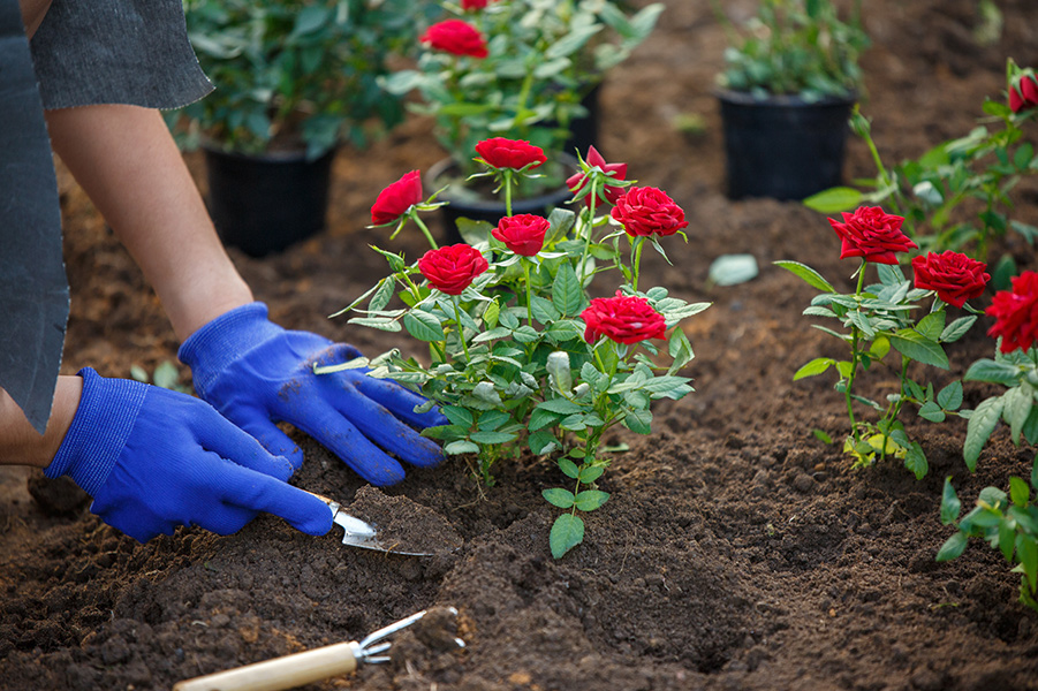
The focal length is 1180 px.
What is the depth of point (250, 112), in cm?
124.1
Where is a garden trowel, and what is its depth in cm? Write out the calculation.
Position in the image: (363, 531)
Opposite edges: (311, 493), (431, 555)
Size in pixels = √((431 − 311)² + (555 − 493)²) = 135 px
Physical size ≈ 9.0 cm
Distance = focal length × physical size ÷ size in pixels = 1180 × 9.0 ÷ 135 = 78.7 cm
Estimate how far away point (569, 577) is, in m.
0.77
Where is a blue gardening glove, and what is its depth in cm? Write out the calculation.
Position in the image: (173, 463)
Opposite edges: (69, 428), (330, 516)
Size in pixels = √((330 − 69)² + (516 − 428)²) = 275 px
Physical size ≈ 18.6 cm
Distance = focal length × physical size ÷ size in pixels = 1180 × 18.6 ÷ 275 = 79.8 cm
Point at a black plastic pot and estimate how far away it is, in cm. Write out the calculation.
Position in the image: (489, 205)
Opposite edges: (438, 199), (571, 196)
Size in pixels = √((571 − 438)² + (199 − 196)²) = 133 px
Physical size ≈ 13.5 cm
Distance = focal length × physical size ÷ size in pixels = 1180 × 13.5 ÷ 133 = 119.8 cm
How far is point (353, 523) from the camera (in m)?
0.79
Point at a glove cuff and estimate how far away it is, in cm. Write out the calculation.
Position in the image: (98, 430)
Opposite edges: (75, 481), (121, 379)
Size in pixels = √((121 − 75)² + (481 − 379)²) = 112 px
Physical size ≈ 7.6 cm
Distance = focal length × physical size ÷ size in pixels = 1180 × 7.6 ÷ 112 = 80.1 cm
